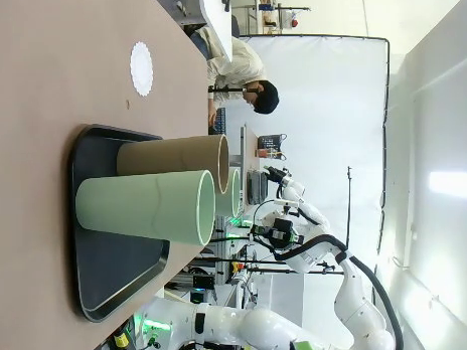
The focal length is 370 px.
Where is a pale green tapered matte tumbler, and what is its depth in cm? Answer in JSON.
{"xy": [168, 206], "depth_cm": 37.0}
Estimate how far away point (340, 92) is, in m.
3.093
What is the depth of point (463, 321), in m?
2.325
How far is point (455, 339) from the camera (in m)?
2.404
